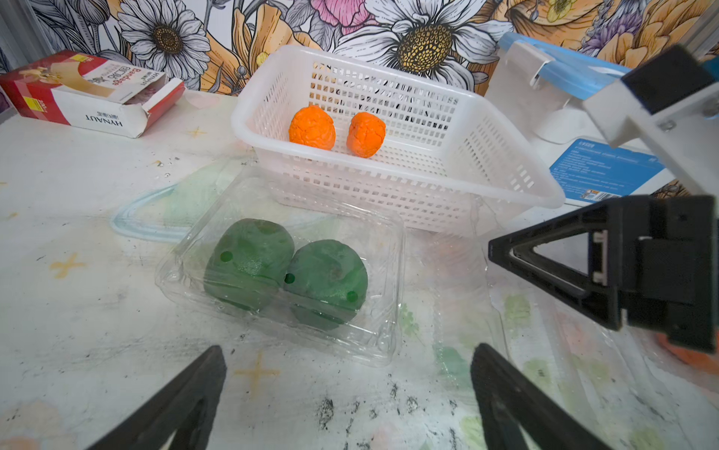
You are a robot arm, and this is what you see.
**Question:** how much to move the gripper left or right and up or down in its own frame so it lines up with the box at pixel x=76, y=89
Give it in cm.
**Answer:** The in-plane displacement from the gripper axis to the box at pixel x=76, y=89 amounts to 33.6 cm to the left and 8.0 cm up.

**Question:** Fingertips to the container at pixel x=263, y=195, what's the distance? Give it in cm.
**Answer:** I'd put it at 25.4 cm.

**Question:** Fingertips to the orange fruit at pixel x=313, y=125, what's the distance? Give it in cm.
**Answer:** I'd put it at 30.2 cm.

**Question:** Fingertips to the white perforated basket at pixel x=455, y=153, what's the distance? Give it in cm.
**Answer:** I'd put it at 42.6 cm.

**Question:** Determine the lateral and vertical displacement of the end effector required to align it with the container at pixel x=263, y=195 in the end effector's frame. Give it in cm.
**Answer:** It's 10.9 cm to the left and 3.0 cm down in the gripper's frame.

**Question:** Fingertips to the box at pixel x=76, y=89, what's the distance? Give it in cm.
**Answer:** I'd put it at 44.3 cm.

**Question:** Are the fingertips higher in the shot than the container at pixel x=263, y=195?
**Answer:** No.

